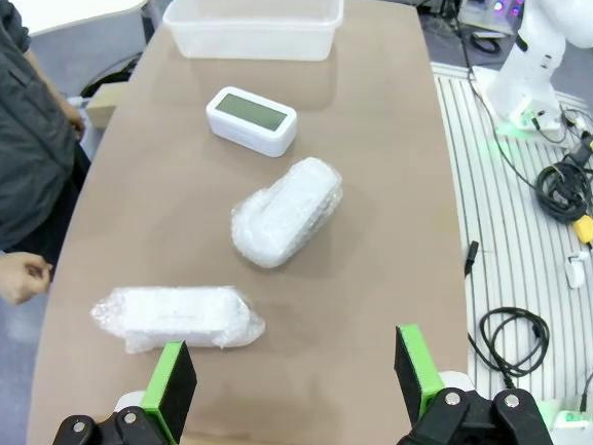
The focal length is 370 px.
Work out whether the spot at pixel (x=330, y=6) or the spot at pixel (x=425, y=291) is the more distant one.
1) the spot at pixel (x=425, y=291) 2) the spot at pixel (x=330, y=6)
2
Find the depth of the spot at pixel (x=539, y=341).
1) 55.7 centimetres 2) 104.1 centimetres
1
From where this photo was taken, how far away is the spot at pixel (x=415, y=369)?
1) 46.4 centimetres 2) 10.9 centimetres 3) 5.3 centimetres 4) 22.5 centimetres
2
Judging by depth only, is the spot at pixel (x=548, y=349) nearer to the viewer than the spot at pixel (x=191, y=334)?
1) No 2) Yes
1
